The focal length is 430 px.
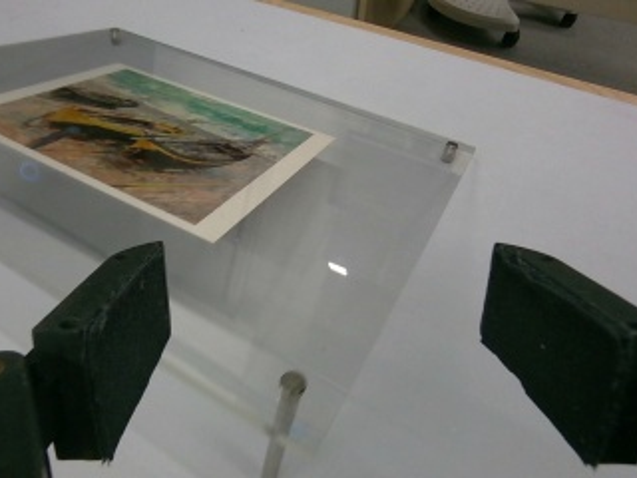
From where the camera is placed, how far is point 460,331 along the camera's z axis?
0.706ft

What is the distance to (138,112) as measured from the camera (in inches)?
9.87

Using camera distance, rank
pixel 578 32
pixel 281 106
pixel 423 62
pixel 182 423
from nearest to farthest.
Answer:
pixel 182 423 → pixel 281 106 → pixel 423 62 → pixel 578 32

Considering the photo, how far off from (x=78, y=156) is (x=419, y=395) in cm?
19.4

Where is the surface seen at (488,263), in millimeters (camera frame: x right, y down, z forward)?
(92, 14, 243)

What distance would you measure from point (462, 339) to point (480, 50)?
64.82 inches

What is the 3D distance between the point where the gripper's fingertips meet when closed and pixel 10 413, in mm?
74

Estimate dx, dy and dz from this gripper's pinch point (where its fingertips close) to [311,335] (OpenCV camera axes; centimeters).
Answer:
(-0.4, 3.9, 9.3)

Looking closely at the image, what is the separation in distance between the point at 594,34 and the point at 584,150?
1809mm

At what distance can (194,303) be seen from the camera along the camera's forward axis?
8.34 inches

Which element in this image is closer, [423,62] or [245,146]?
[245,146]

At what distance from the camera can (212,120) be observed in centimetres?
25.9

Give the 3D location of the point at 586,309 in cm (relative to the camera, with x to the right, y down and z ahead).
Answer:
(4.2, 1.1, 7.2)

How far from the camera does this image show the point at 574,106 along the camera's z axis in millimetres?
348

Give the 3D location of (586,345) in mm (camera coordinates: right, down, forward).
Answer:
(42, 17, 71)

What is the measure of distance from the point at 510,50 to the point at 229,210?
1728 mm

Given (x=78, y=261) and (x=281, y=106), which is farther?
(x=281, y=106)

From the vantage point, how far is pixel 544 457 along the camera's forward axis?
182mm

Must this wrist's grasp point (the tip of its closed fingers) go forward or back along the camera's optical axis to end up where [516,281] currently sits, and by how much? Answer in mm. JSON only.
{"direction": "back", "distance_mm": 27}

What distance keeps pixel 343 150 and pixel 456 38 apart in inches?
62.98

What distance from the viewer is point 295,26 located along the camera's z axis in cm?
41.0

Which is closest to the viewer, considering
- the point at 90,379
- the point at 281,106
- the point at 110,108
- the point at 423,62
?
the point at 90,379

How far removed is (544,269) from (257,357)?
0.465 feet

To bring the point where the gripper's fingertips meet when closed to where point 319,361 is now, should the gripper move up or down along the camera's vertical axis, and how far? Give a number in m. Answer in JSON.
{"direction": "down", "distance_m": 0.049}

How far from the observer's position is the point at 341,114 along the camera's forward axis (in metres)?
0.32

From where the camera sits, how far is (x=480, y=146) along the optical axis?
12.21 inches
